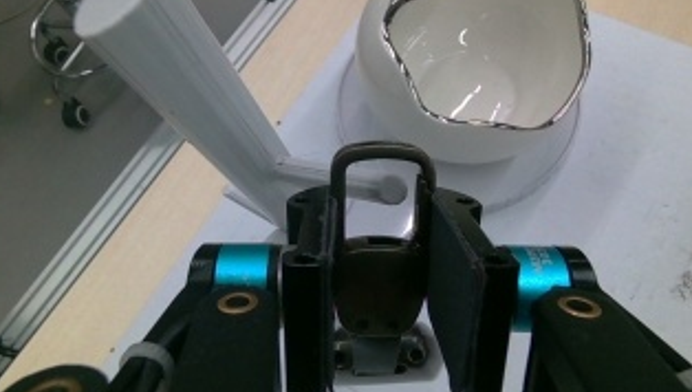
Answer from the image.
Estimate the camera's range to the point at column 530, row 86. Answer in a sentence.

The distance from the camera to the point at column 530, row 86 comes out to 31.0 centimetres.

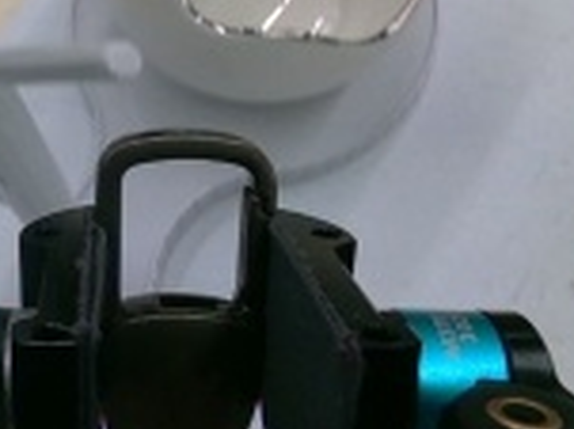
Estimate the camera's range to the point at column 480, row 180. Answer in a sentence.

The distance from the camera to the point at column 480, row 180 comes out to 38.0 centimetres.

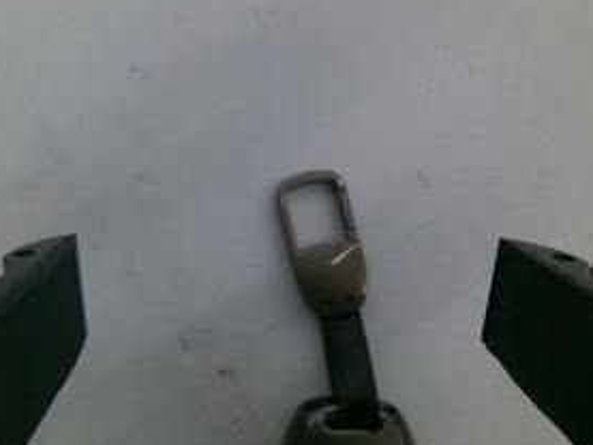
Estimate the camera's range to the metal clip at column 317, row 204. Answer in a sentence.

The distance from the camera to the metal clip at column 317, row 204 comes out to 14.9 centimetres.

